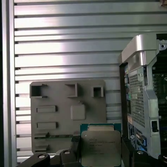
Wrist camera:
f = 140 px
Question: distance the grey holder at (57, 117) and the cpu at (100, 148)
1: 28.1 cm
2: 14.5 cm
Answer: 1: 28.1 cm

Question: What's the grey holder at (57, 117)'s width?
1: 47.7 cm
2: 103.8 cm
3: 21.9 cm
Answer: 3: 21.9 cm

